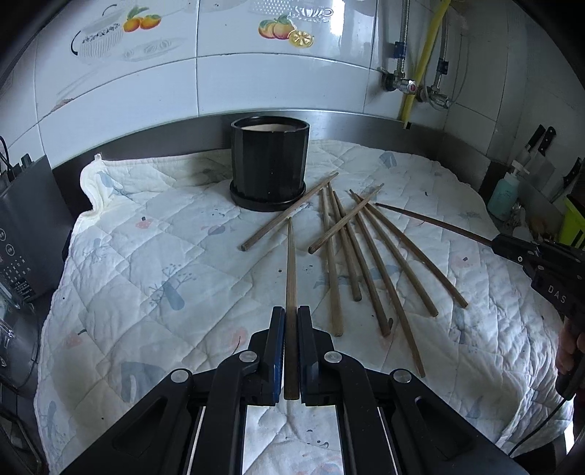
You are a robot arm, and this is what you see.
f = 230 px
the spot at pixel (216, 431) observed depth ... 4 centimeters
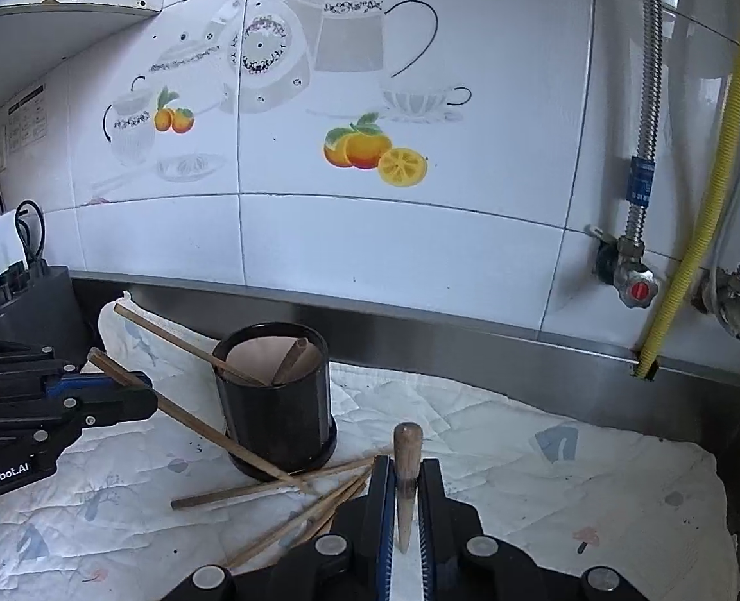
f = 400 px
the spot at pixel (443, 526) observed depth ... 8 centimeters
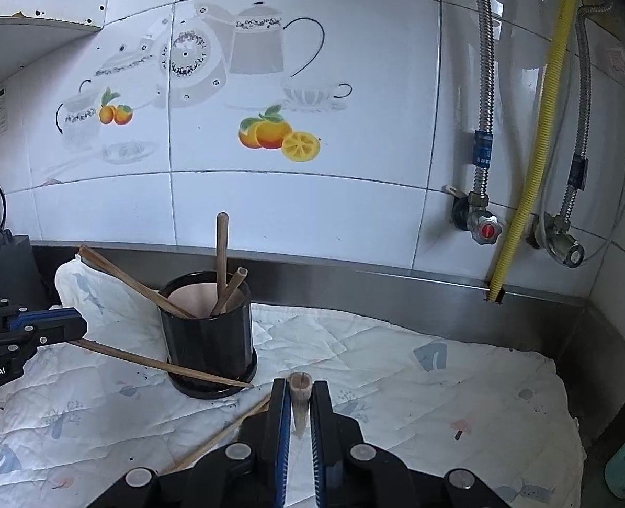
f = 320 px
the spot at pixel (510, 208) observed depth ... 36 centimeters
